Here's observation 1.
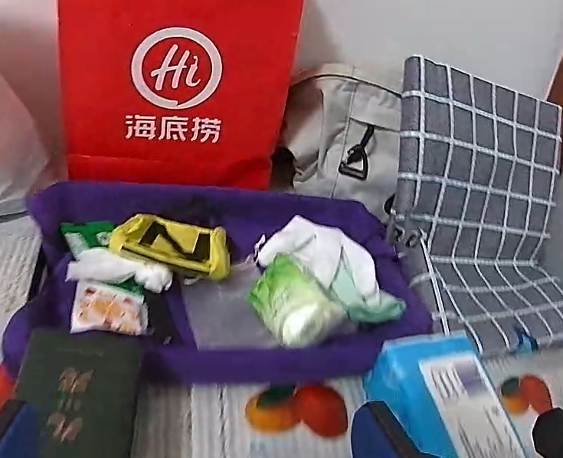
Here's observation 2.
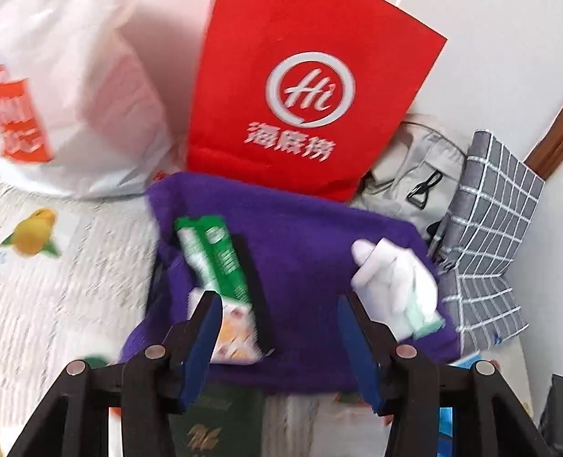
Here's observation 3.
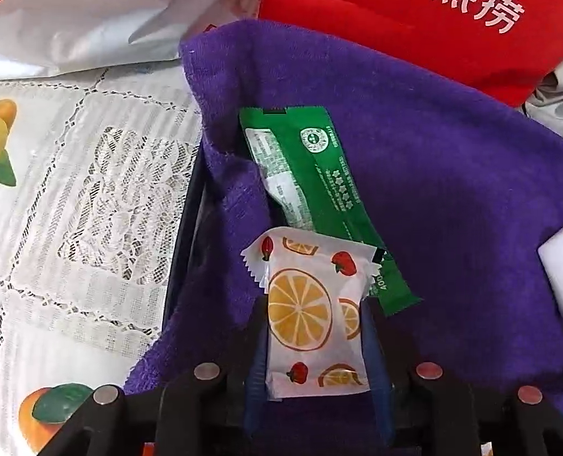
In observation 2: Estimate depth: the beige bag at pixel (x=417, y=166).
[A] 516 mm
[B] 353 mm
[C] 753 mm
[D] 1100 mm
B
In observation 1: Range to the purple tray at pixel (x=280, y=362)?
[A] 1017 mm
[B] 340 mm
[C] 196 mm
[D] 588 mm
B
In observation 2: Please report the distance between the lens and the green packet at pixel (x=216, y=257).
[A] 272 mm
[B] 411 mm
A
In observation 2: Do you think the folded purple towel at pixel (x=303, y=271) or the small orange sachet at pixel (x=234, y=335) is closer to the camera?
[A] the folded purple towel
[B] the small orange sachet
B
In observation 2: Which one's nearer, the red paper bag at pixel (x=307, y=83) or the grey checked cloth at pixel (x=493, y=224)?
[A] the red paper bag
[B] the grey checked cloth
A
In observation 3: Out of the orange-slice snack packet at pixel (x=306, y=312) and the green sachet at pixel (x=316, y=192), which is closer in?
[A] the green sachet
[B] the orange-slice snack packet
B
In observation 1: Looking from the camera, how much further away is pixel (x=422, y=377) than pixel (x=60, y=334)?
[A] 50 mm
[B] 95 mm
A
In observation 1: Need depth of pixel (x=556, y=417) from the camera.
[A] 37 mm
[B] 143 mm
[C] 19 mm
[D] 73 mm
B
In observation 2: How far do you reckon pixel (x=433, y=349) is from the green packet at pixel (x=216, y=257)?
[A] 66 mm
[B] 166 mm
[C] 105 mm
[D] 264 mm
D
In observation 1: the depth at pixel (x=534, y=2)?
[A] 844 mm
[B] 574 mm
B
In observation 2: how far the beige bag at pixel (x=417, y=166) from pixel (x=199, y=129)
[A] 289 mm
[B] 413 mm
A
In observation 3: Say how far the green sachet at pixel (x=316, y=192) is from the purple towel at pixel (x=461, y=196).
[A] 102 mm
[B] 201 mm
A
